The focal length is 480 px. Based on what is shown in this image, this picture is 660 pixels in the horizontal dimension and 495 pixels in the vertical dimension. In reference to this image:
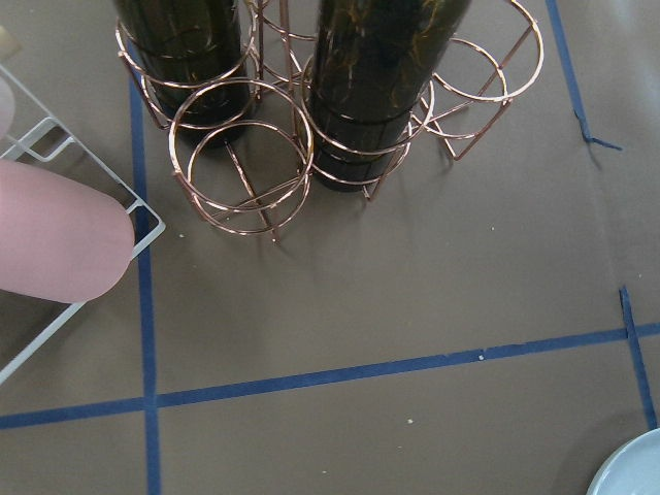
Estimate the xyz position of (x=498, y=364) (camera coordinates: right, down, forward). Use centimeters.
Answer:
(13.8, 9.4, 39.5)

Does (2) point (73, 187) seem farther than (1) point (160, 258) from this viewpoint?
No

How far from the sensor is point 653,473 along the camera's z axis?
0.386m

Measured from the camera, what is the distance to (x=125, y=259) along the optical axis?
0.315 m

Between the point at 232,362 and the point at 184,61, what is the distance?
0.720ft

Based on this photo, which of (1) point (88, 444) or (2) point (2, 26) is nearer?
(1) point (88, 444)

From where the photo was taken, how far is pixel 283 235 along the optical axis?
0.399 m

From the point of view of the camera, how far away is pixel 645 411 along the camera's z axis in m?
0.400

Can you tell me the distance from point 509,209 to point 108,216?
1.056 ft

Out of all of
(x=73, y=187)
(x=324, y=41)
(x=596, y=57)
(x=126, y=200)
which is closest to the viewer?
(x=324, y=41)

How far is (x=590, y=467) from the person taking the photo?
15.20 inches

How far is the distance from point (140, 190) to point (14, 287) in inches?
5.89

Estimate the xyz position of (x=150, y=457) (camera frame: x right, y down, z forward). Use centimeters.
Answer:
(-13.4, 15.4, 35.6)

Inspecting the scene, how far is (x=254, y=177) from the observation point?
1.332 feet

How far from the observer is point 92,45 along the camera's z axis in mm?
415

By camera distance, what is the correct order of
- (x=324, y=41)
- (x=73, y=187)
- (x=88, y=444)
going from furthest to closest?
(x=88, y=444)
(x=73, y=187)
(x=324, y=41)

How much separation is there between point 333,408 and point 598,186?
30.9cm

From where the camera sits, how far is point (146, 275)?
0.382m

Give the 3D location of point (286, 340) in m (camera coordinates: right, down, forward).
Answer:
(-0.035, 0.072, 0.382)

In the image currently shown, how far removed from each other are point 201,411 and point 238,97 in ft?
0.779

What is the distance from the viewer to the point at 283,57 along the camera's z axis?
0.430m

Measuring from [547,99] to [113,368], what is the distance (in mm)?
443
